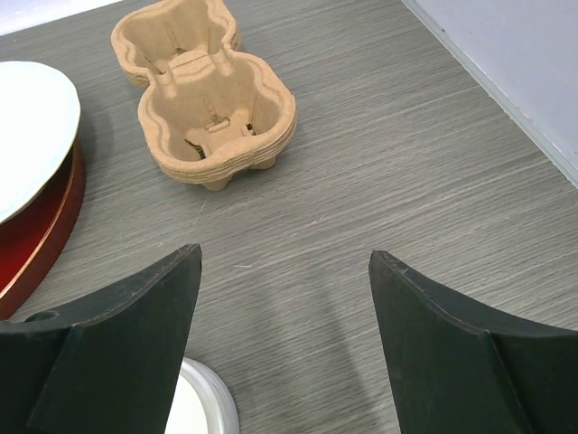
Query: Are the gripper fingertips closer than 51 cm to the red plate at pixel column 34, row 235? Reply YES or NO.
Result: YES.
